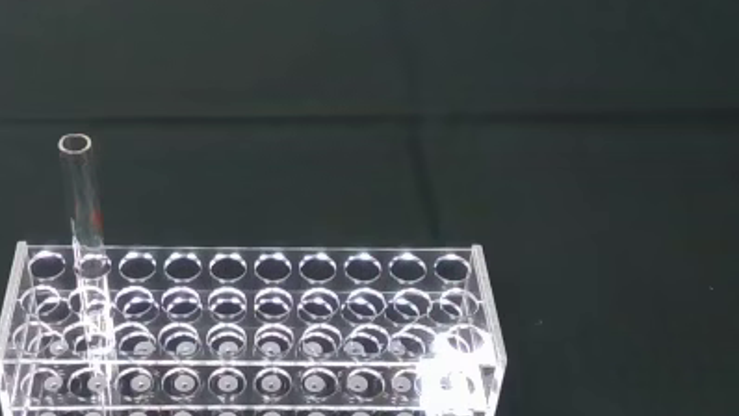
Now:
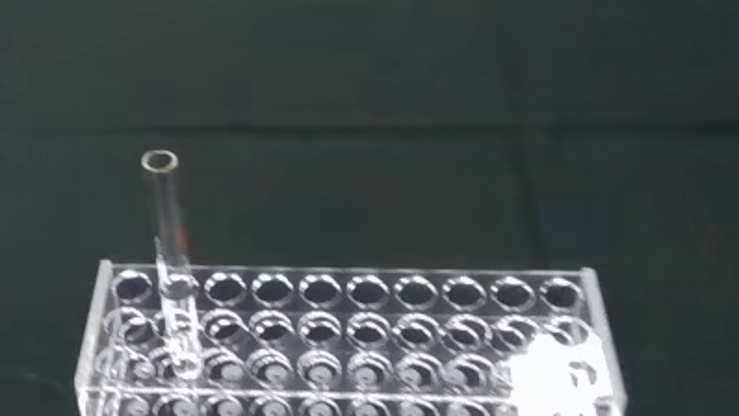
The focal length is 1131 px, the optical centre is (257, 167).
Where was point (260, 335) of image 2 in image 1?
[171, 310]
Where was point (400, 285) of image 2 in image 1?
[303, 262]
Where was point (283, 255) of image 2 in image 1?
[193, 235]
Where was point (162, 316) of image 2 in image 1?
[76, 293]
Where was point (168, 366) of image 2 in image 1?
[81, 342]
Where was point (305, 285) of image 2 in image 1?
[214, 262]
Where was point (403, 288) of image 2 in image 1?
[307, 265]
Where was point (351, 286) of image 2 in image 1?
[258, 264]
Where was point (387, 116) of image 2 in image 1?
[293, 107]
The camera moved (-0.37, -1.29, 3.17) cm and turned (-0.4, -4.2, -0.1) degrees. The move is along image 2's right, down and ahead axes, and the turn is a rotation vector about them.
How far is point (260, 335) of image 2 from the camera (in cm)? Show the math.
Match in image 1: (171, 310)
Lens distortion: small
Corrected for the turn = (171, 310) rotated by (0.4, 4.2, 0.1) degrees = (254, 302)
Disparity in y = 302 - 335 = -33 px
Pixels from centre = 302 - 167 = 135 px
Depth = (focal length * move down - pixels from centre * move ahead) / disparity = (1131 * (-1.29) - 135 * 3.17) / (-33) = (-1458.99 - 427.95) / (-33) = -1886.94 / (-33) = 57.2 cm
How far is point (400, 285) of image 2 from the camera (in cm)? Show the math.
Match in image 1: (303, 262)
Lens distortion: small
Corrected for the turn = (303, 262) rotated by (0.4, 4.2, 0.1) degrees = (386, 255)
Disparity in y = 255 - 285 = -30 px
Pixels from centre = 255 - 167 = 88 px
Depth = (focal length * move down - pixels from centre * move ahead) / disparity = (1131 * (-1.29) - 88 * 3.17) / (-30) = (-1458.99 - 278.96) / (-30) = -1737.95 / (-30) = 57.9 cm
